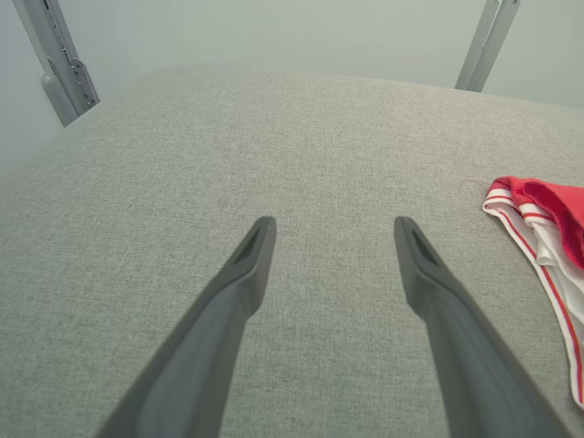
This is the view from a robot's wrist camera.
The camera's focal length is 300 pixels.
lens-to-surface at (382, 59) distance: 67 cm
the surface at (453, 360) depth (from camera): 6 cm
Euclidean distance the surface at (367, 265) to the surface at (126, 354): 15 cm
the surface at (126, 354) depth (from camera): 17 cm
